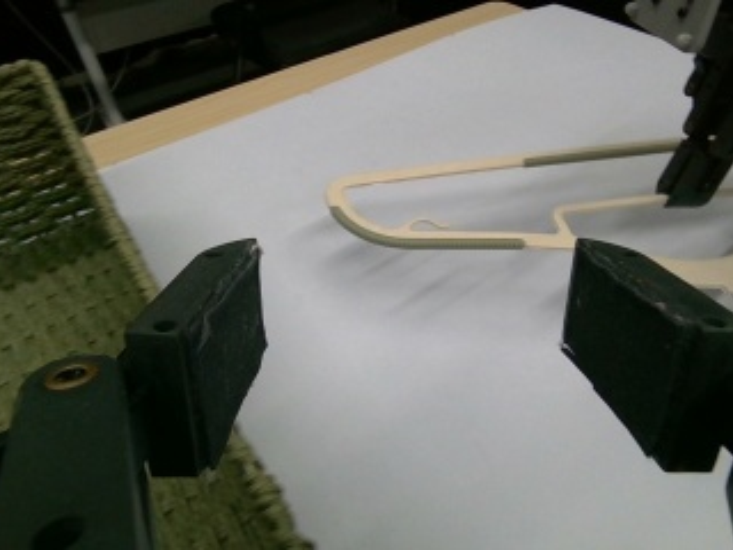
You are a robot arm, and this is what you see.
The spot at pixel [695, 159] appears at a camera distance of 29 cm.
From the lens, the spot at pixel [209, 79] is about 194 cm away.
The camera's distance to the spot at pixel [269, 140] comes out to 45 cm.
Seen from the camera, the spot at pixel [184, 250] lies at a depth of 36 cm.
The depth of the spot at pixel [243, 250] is 10 cm.
